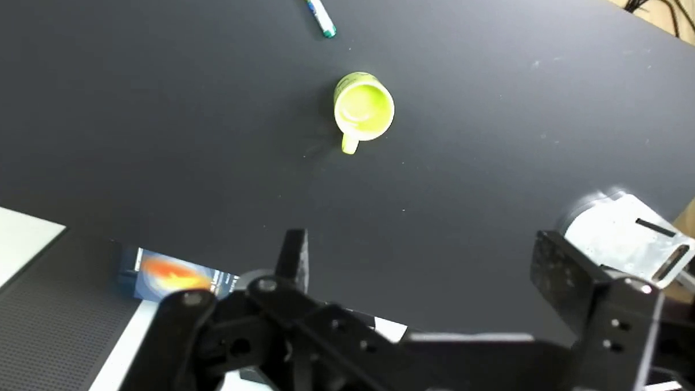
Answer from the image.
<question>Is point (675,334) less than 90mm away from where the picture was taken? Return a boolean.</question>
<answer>false</answer>
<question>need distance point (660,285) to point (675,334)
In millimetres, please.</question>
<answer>967mm</answer>
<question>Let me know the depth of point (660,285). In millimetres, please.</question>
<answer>882mm</answer>
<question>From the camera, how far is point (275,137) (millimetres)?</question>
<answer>714mm</answer>
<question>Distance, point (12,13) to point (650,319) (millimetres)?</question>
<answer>810mm</answer>
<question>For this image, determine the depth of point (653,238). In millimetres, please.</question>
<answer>827mm</answer>
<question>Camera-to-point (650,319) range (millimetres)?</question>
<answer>95mm</answer>
